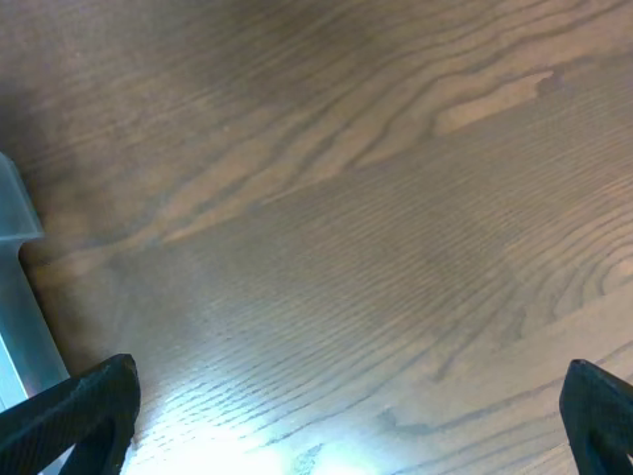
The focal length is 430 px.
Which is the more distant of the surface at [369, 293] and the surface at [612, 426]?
Between the surface at [369, 293] and the surface at [612, 426], the greater distance from the camera belongs to the surface at [369, 293].
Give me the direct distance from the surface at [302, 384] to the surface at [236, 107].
Measured point to point, the surface at [302, 384] and the surface at [236, 107] are 8 in apart.
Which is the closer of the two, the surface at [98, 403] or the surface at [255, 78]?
Measured from the camera, the closer of the surface at [98, 403] and the surface at [255, 78] is the surface at [98, 403].
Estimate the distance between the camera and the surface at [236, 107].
The camera depth at the surface at [236, 107] is 12 in.
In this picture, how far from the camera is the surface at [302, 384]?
Relative to the camera, the surface at [302, 384] sits at a depth of 13 in.
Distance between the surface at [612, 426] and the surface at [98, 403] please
The segment joining the surface at [612, 426] and the surface at [98, 403] has a length of 4 in.
